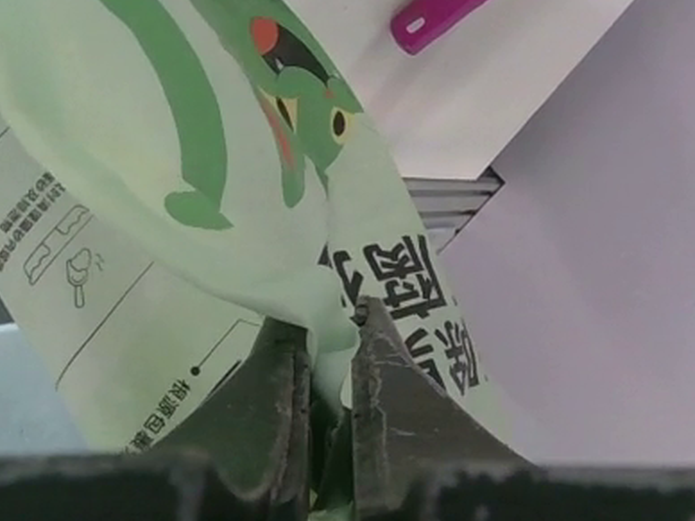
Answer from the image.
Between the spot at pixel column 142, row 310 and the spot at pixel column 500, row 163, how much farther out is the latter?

~70.3 centimeters.

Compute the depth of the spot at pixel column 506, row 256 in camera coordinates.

~86.2 centimeters.

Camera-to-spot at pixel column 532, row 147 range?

~83.4 centimeters.

